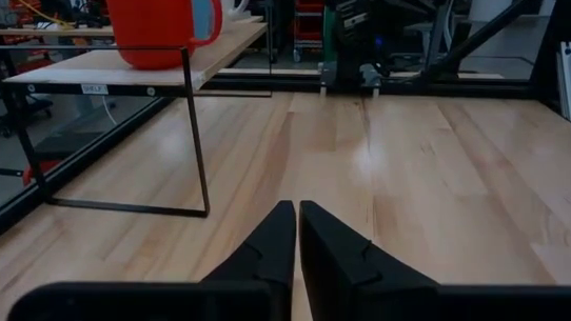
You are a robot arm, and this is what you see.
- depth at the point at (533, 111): 25.2 inches
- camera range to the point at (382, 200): 15.7 inches
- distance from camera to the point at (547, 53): 25.3 inches
